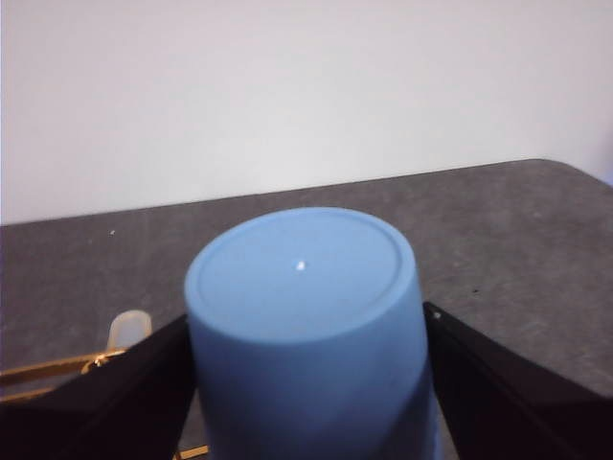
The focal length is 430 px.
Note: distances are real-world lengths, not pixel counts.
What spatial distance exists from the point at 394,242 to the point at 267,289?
33 mm

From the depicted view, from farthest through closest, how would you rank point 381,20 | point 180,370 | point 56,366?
point 381,20
point 56,366
point 180,370

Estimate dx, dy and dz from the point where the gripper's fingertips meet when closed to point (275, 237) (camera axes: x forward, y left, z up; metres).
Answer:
(-0.021, 0.010, 0.025)

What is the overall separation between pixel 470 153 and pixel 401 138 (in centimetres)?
13.4

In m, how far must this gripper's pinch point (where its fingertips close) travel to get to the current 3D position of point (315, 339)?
0.047

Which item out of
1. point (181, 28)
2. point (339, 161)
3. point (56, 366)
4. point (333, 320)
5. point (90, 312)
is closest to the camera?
point (333, 320)

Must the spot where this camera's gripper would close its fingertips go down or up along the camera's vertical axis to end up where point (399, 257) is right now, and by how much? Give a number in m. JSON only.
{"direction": "up", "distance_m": 0.021}

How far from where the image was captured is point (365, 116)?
2.093ft

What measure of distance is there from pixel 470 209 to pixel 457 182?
85 mm

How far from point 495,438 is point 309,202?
1.824ft

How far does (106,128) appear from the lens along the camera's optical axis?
557 mm

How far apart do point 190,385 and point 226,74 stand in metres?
0.512

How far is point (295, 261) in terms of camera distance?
0.104 metres

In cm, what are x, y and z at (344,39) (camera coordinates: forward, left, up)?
(57.5, -4.0, 25.2)

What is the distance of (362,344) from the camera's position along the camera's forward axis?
8.8cm

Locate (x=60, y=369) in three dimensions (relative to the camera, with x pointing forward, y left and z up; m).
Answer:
(0.259, 0.150, -0.082)

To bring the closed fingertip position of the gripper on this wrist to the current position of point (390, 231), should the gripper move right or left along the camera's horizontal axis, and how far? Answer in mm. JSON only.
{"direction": "right", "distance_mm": 19}

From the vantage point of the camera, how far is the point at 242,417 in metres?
0.094

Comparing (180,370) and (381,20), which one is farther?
(381,20)

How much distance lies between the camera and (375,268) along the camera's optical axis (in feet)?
0.327

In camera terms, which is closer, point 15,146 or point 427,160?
point 15,146

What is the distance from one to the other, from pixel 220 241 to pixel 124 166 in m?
0.533

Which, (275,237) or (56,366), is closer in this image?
(275,237)

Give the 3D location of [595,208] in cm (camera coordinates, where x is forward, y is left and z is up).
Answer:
(62.9, -40.5, 3.2)

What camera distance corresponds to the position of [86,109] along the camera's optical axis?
54.0 centimetres

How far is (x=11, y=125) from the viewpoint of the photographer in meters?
0.526

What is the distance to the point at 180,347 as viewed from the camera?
0.357ft
